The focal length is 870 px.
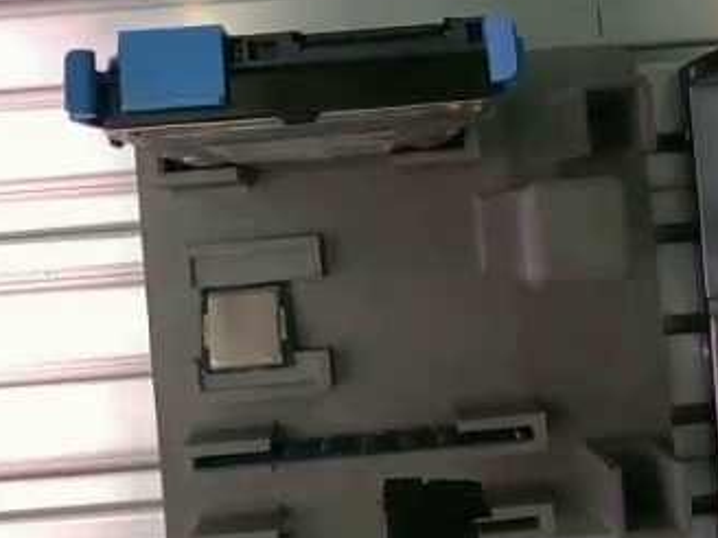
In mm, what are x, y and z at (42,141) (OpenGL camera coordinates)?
(-137, 56, -374)

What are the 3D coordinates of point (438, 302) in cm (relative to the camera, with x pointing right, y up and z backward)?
(3.4, -1.4, -37.1)

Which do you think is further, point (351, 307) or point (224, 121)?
point (351, 307)

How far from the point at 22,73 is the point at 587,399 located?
0.923 feet

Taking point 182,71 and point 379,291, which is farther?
point 379,291

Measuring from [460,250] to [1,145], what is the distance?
0.668 feet

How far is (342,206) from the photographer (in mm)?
368

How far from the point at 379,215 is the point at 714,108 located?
0.15 meters

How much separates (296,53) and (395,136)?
7.0cm

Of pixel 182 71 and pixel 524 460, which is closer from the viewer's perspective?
pixel 182 71

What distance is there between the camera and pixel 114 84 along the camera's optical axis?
218 millimetres

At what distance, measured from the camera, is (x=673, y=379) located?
1.251 feet

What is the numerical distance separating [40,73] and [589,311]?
0.26 metres

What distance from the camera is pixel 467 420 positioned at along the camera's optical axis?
354mm

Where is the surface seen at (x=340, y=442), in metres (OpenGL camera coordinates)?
(-0.008, -0.071, -0.367)

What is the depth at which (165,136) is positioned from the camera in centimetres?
23.9

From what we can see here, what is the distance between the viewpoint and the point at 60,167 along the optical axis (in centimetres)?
37.5

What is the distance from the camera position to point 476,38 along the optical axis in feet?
0.72

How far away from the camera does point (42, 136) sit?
1.226 ft

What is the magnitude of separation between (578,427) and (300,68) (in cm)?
22.3

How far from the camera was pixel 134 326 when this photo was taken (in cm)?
37.8
